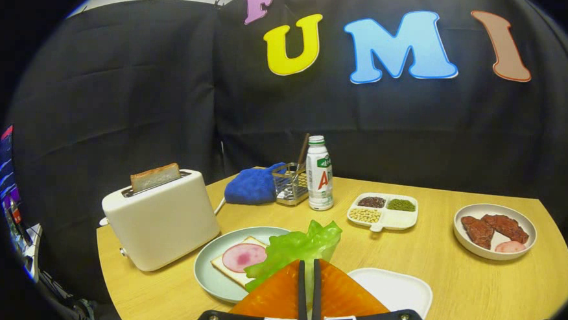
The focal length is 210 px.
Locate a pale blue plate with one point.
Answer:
(211,280)

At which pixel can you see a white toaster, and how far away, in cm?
(161, 225), 32.7 cm

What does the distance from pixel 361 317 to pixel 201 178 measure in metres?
0.40

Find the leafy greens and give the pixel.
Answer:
(296, 249)

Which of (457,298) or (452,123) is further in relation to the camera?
(452,123)

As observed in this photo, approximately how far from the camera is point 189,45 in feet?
3.28

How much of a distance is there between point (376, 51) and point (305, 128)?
0.43m

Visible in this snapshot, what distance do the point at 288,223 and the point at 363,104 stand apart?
1.607ft

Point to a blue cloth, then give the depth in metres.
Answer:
(253, 186), 0.603 metres

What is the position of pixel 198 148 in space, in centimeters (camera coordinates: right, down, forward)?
(-49.8, -8.5, 116.9)

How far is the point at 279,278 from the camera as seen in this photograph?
0.348ft

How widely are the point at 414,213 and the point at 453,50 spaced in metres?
0.57

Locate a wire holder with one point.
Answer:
(290, 184)

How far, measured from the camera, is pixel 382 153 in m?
0.64

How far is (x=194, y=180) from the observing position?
38.9cm

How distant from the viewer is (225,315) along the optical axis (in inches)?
2.41

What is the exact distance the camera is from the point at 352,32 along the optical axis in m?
0.60

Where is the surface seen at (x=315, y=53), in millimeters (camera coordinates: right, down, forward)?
(105, -473, 717)

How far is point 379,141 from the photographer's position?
0.64 m

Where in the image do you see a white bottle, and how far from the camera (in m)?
(319, 172), 0.497 m

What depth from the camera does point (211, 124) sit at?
1209 millimetres

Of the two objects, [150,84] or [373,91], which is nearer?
[373,91]

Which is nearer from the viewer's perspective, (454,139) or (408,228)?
(408,228)
